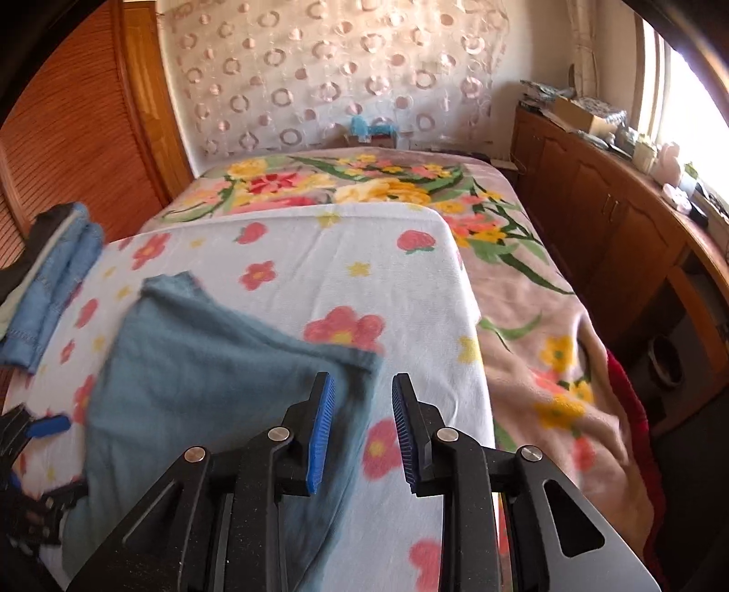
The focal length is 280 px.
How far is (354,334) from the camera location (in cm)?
19.7

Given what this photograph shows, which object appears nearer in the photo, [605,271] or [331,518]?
[331,518]

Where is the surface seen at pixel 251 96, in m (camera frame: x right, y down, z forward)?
(-0.719, -1.405, 1.347)

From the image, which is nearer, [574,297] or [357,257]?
[357,257]

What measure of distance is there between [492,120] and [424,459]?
1.972 meters

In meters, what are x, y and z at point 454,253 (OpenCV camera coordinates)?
(0.084, -0.054, 0.248)

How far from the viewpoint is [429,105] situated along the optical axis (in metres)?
1.368

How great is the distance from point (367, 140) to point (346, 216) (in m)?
1.491

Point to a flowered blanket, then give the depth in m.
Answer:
(524, 319), 0.508 m

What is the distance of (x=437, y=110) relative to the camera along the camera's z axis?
1.380m

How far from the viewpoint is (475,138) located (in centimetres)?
146.9

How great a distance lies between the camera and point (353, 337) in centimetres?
19.5

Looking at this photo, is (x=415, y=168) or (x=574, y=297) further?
(x=415, y=168)

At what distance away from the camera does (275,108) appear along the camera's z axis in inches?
56.35

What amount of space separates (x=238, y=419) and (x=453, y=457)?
132mm

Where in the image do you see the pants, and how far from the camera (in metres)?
(205, 364), 0.170 metres

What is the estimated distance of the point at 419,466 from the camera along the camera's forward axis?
0.233ft

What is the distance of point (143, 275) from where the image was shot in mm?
267
